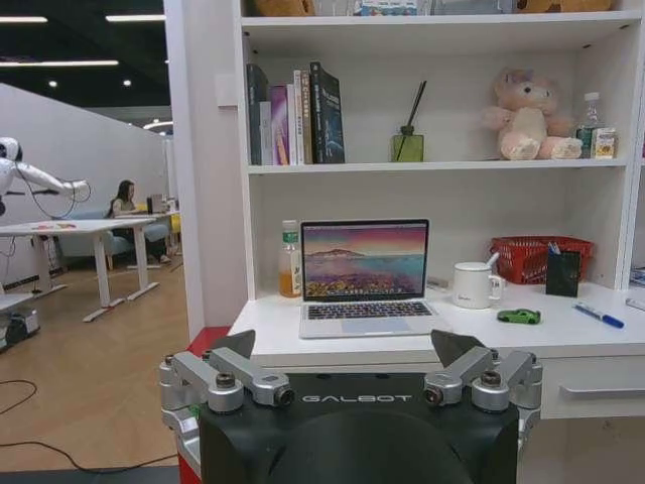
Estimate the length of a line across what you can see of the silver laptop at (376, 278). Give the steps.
Actual size ≈ 29.2 cm
Edges: (303, 280), (424, 277)
Size in the image = sqrt((424 - 303)^2 + (280 - 277)^2) = 121 px
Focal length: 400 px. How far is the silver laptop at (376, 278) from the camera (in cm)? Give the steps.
Depth = focal length * actual size / size in the image = 400 * 29.2 / 121 = 96.5 cm
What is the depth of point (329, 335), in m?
0.779
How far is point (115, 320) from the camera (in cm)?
321.8
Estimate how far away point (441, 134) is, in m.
1.217
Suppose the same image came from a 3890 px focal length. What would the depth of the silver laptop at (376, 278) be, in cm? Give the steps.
Depth = focal length * actual size / size in the image = 3890 * 29.2 / 121 = 938.7 cm
